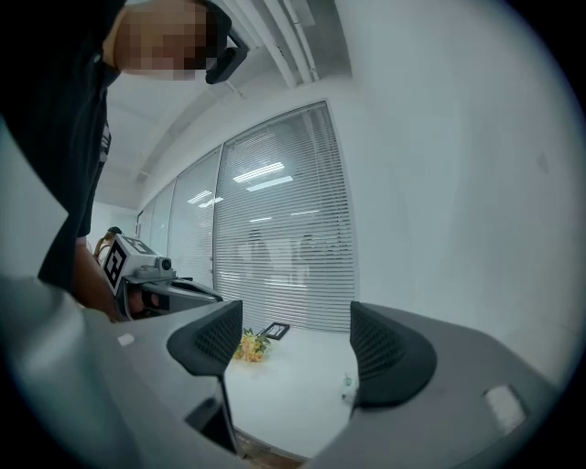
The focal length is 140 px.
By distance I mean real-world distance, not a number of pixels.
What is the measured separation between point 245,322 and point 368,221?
1139mm

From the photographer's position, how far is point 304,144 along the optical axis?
0.941 m

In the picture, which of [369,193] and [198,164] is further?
[198,164]

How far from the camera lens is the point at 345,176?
798 mm

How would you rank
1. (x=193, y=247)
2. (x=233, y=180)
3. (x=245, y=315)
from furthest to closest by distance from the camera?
(x=193, y=247) > (x=233, y=180) > (x=245, y=315)

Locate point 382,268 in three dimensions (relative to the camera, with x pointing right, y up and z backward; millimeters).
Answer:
(465, -186, -662)

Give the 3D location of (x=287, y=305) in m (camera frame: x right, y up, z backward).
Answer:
(-0.048, -0.465, -0.847)

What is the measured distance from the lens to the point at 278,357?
0.495 m

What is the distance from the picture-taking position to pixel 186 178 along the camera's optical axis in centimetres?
162.8

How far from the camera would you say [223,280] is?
3.572ft

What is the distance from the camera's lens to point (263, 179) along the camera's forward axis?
1.043 m

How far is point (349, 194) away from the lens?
77.9cm

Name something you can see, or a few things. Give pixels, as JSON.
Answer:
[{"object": "tabletop", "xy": [294, 394]}]

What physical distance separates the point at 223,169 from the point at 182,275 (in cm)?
134.1

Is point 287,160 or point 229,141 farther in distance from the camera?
point 229,141

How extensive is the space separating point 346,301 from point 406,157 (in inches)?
37.06

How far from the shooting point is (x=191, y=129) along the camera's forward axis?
190.0cm

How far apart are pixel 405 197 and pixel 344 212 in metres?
0.359
